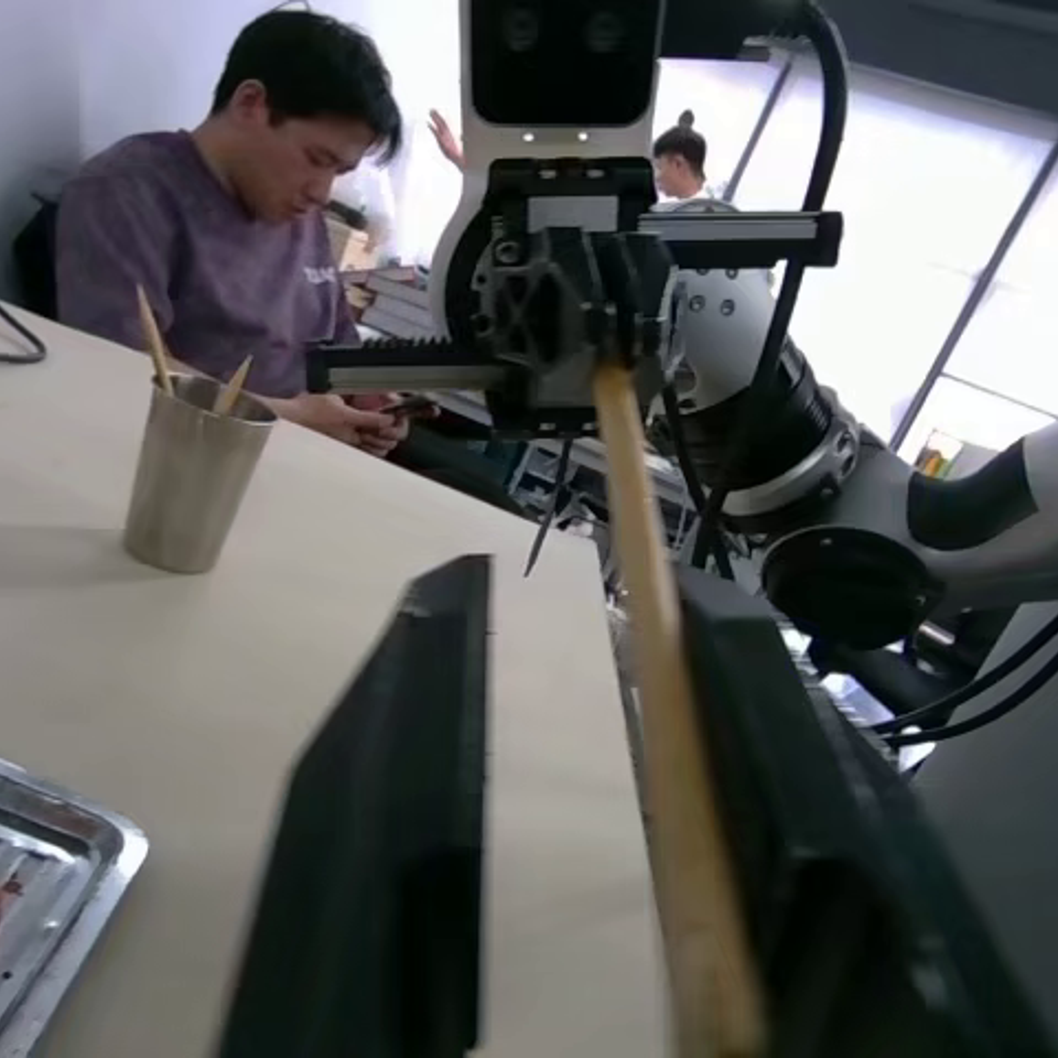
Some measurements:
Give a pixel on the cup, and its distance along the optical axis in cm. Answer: x=201, y=470, 42 centimetres
